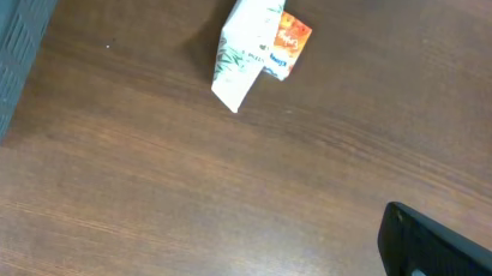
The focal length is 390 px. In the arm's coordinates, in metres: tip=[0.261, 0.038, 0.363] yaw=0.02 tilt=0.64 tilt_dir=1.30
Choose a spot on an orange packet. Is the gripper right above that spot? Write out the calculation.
Orange packet: at (294, 33)
Where the gripper would land: (122, 165)
Error right in the image ≈ 0.211 m
Error up in the image ≈ 0.169 m
Image right, in the arm's axes = (cos(yaw), sin(yaw)) = (cos(0.02), sin(0.02)) = (1.000, 0.020)
Image up, in the arm's axes = (-sin(yaw), cos(yaw)) = (-0.020, 1.000)
Move = error right · image right + error up · image up = 0.211 · (1.000, 0.020) + 0.169 · (-0.020, 1.000) = (0.208, 0.173) m
New position = tip + move = (0.261, 0.038) + (0.208, 0.173) = (0.469, 0.211) m
Distance to move = √(0.208² + 0.173²) = 0.271 m
Lined up (within 0.02 m)? 0.271 ≥ 0.02, so no
